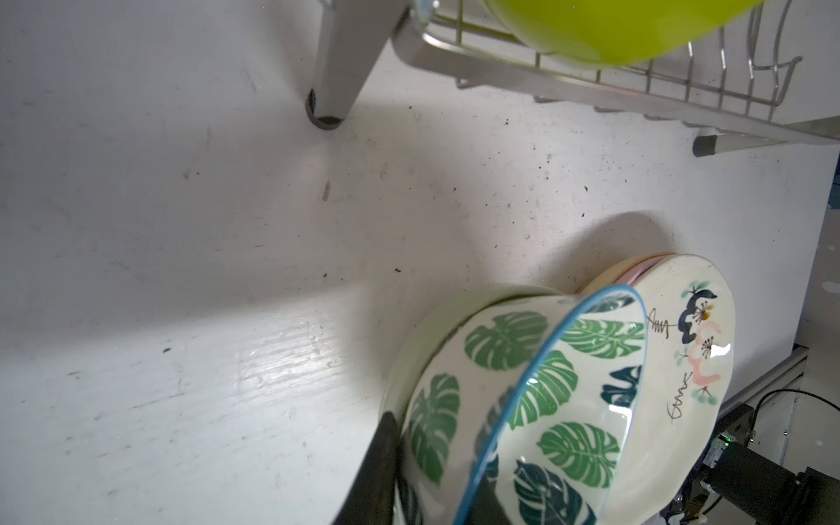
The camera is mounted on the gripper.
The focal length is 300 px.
The gripper needs to line up with the leaf bowl near column 547, row 405; what side-to-side move does that take? Answer in cm. Reply in plain English. -> The arm's lateral step to align the jaws with the leaf bowl near column 547, row 405 is 6 cm right.
From the tips of the fingers, how far forward along the approach axis is the leaf bowl near column 547, row 405? Answer in cm. Reply in plain English. -> Counting only the direction the gripper points, the leaf bowl near column 547, row 405 is ahead of the jaw tips by 4 cm.
